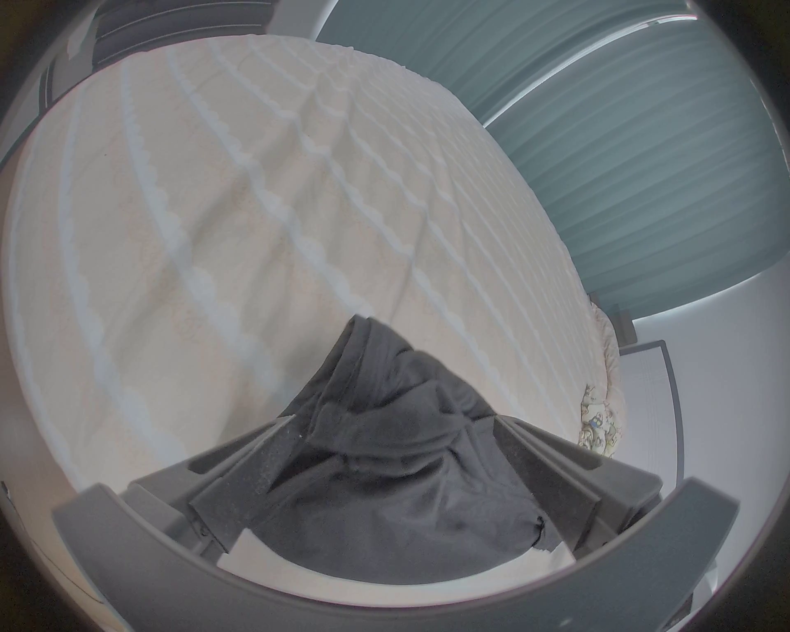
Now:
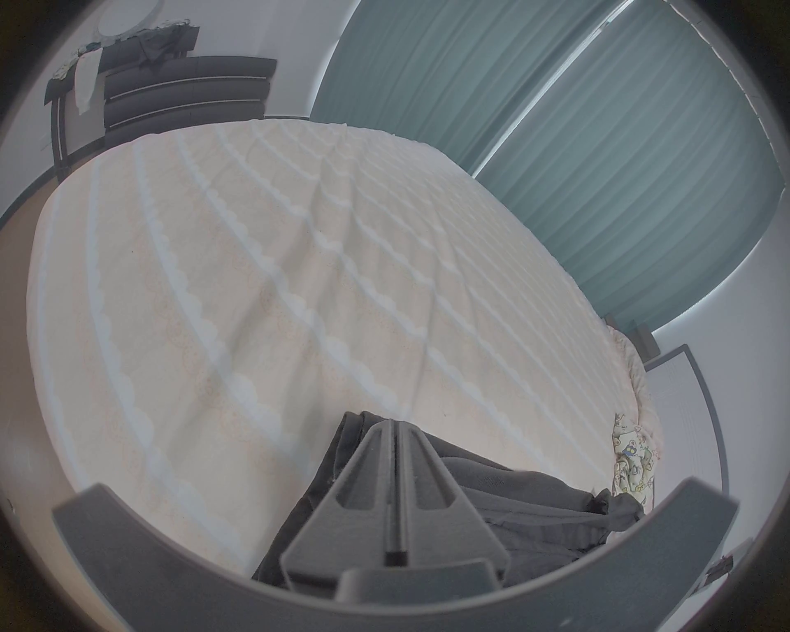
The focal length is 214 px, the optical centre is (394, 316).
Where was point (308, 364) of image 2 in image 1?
[277, 262]
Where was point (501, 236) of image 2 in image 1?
[503, 185]
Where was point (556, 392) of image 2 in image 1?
[536, 346]
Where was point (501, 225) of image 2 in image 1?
[505, 176]
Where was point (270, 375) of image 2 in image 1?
[232, 271]
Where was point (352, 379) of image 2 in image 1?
[325, 284]
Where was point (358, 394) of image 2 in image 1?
[331, 301]
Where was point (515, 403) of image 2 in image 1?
[497, 344]
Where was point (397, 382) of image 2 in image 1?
[375, 295]
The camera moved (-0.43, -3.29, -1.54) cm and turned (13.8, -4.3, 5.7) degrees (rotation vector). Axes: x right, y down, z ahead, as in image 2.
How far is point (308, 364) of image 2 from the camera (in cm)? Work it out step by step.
Match in image 1: (277, 262)
Lens distortion: too large to triangulate
Estimated depth ≈ 15.8 cm
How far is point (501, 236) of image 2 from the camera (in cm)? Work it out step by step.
Match in image 1: (503, 185)
Lens distortion: too large to triangulate
Estimated depth ≈ 59.1 cm
